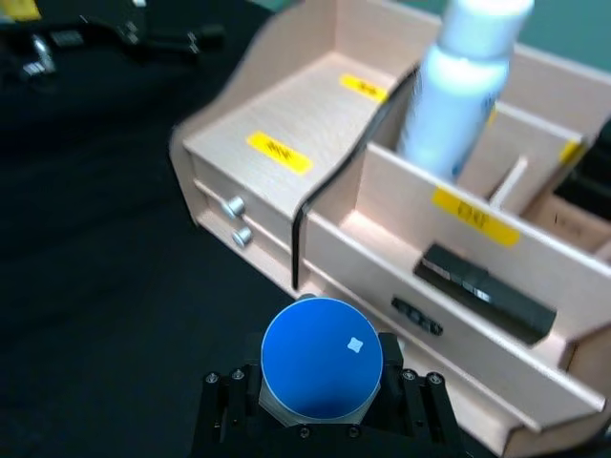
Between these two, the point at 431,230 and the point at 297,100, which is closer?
the point at 431,230

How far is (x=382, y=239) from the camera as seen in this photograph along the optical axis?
0.849 feet

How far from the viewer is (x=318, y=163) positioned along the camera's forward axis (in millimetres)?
249

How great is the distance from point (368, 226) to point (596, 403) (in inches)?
6.01

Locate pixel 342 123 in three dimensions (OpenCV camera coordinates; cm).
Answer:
(2.9, -7.8, 27.5)

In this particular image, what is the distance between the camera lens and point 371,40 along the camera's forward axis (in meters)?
0.307

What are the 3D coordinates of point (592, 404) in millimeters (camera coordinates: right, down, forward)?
(120, 72, 154)

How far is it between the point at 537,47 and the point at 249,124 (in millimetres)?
310

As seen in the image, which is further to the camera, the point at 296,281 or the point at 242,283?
the point at 242,283

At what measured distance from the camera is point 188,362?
24.9 centimetres

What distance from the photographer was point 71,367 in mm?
246

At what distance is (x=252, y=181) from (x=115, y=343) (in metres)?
0.147

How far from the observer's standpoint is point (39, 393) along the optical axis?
0.237 metres

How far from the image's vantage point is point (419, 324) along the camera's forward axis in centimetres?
20.2

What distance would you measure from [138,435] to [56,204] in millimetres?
216

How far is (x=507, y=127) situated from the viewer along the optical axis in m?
0.224

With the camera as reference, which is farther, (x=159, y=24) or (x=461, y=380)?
(x=159, y=24)

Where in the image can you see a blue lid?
[321,359]
